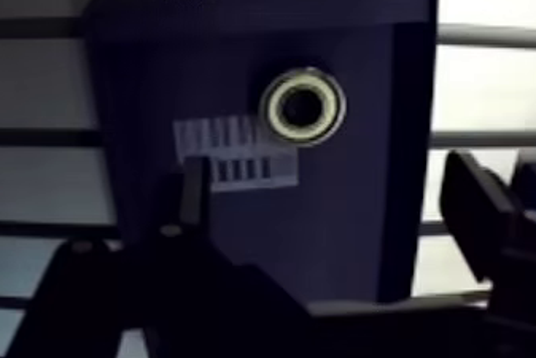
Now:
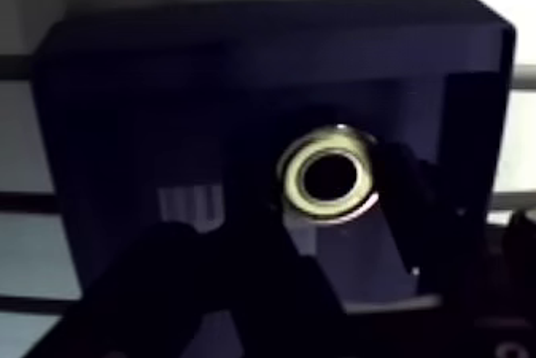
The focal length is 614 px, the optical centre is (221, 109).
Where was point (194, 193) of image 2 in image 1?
[201, 125]
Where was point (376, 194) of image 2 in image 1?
[338, 123]
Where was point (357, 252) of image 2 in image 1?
[331, 177]
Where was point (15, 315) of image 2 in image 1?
[52, 241]
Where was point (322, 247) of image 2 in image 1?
[301, 165]
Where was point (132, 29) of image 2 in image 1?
out of view
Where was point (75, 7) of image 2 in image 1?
out of view
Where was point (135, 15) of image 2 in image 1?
out of view
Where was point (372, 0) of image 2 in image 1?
out of view
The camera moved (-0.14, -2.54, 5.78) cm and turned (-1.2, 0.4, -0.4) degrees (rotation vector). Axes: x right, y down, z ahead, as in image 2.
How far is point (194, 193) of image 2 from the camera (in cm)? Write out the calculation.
In image 1: (201, 125)
Lens distortion: small
Corrected for the turn = (201, 125) rotated by (1.2, -0.4, 0.4) degrees = (197, 112)
Shift in y = 112 - 193 = -81 px
Pixels from centre = 112 - 109 = 3 px
Depth = (focal length · move down - pixels from centre · move ahead) / shift = (614 · (-2.54) - 3 · 5.78) / (-81) = (-1559.56 - 17.34) / (-81) = -1576.9 / (-81) = 19.5 cm
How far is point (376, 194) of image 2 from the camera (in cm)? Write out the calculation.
In image 1: (338, 123)
Lens distortion: small
Corrected for the turn = (338, 123) rotated by (1.2, -0.4, 0.4) degrees = (333, 111)
Shift in y = 111 - 194 = -83 px
Pixels from centre = 111 - 109 = 2 px
Depth = (focal length · move down - pixels from centre · move ahead) / shift = (614 · (-2.54) - 2 · 5.78) / (-83) = (-1559.56 - 11.56) / (-83) = -1571.12 / (-83) = 18.9 cm
